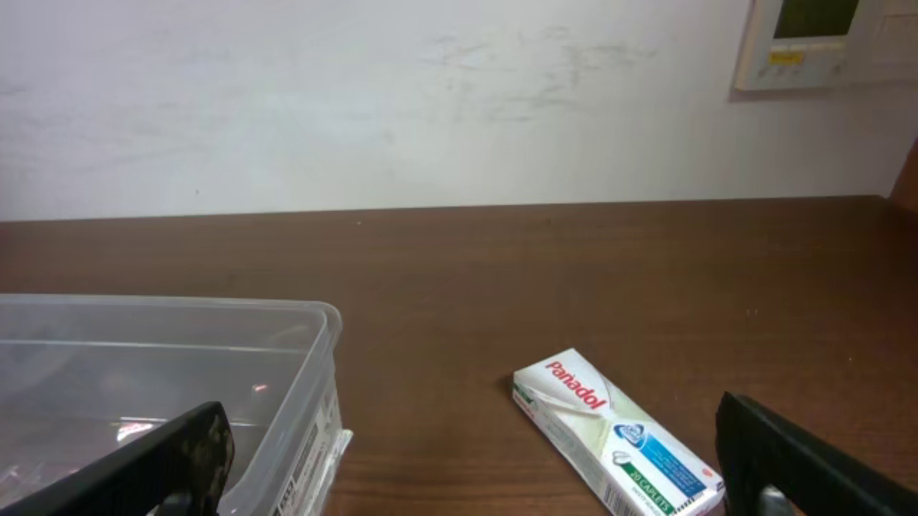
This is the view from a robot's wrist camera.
If the photo were rotated a quarter turn counterclockwise, would the container at pixel x=116, y=360 end up nearer the bottom or top?
A) top B) bottom
Answer:
B
If you stood in front of the camera looking at it, would the container at pixel x=116, y=360 be on your left?
A) yes B) no
Answer:
B
